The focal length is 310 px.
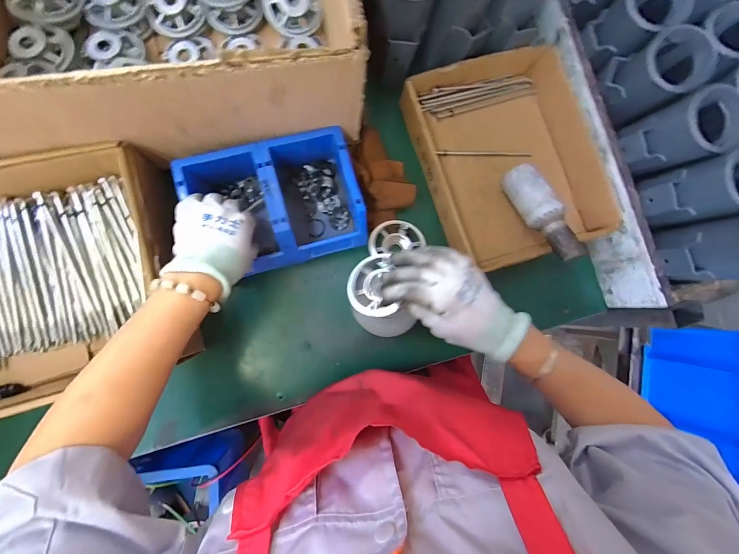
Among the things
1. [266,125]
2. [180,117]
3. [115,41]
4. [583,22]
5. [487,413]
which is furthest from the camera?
[583,22]

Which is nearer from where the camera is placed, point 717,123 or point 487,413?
point 487,413

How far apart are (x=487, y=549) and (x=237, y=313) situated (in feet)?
1.247

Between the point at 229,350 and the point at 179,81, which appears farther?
the point at 229,350

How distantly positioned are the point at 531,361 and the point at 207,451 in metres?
0.591

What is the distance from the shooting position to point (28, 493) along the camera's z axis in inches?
8.24

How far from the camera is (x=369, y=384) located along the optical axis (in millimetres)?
363

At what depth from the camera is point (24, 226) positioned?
0.383m

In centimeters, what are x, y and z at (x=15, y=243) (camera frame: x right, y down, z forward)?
(-43.2, -4.1, 37.9)

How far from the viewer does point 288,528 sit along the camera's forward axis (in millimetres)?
217

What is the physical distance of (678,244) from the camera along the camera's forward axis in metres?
0.412

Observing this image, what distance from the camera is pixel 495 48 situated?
18.32 inches

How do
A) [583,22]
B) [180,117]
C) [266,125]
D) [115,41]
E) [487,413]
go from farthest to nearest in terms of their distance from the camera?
[583,22]
[115,41]
[266,125]
[180,117]
[487,413]

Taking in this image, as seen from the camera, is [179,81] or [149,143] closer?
[179,81]

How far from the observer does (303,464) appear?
250 mm

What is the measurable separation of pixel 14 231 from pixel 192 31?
0.354m

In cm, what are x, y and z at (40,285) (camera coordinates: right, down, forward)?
(-40.6, 1.1, 38.4)

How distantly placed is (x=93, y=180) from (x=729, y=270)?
0.808 metres

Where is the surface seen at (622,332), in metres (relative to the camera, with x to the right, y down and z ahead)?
(0.468, 0.103, 0.577)

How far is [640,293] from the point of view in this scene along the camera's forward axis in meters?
0.465

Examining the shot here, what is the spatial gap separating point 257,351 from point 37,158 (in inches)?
13.26

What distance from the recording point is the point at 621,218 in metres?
0.455

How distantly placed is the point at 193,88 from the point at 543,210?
43.2 centimetres
